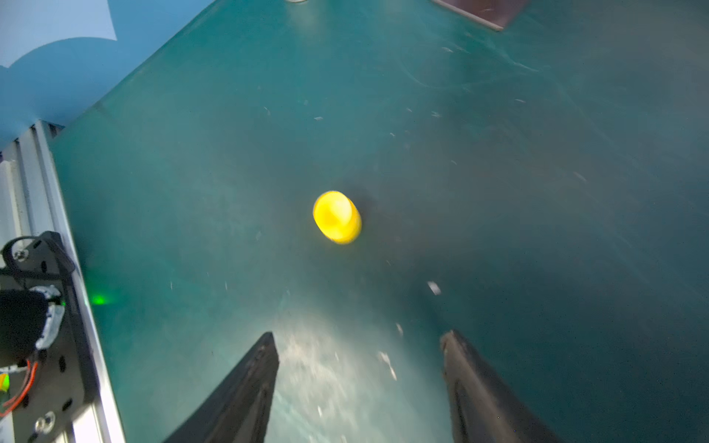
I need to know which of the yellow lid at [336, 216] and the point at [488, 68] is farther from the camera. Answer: point at [488, 68]
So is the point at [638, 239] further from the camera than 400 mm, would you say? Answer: No.
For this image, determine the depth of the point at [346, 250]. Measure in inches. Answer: 8
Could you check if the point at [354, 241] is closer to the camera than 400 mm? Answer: Yes.
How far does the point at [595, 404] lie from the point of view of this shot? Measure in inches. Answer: 6
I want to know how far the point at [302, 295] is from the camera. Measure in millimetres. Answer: 207
